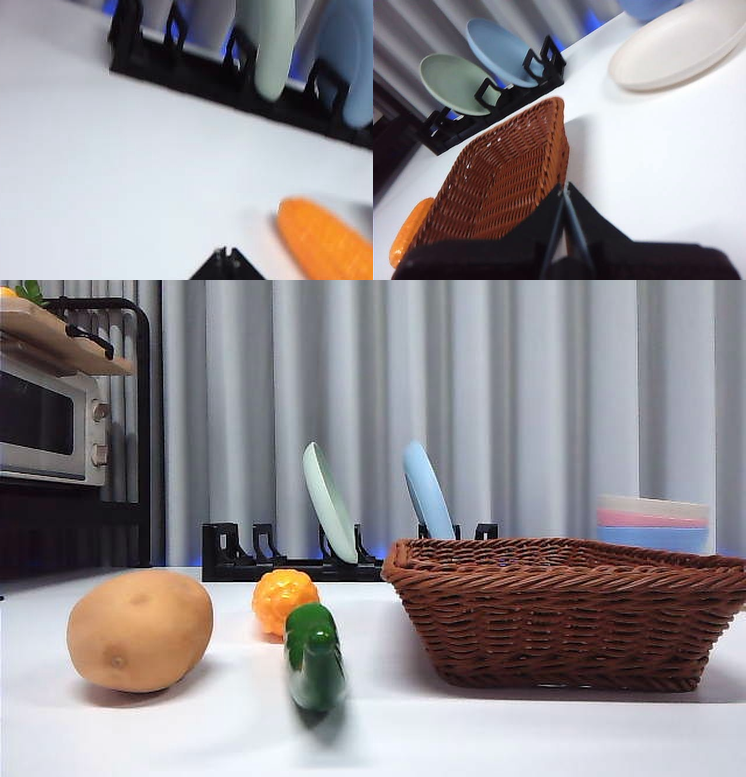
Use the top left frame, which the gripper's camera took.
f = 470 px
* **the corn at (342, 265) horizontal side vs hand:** right
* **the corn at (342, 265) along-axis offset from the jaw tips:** 7.0 in
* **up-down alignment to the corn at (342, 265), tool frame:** down 4.4 in
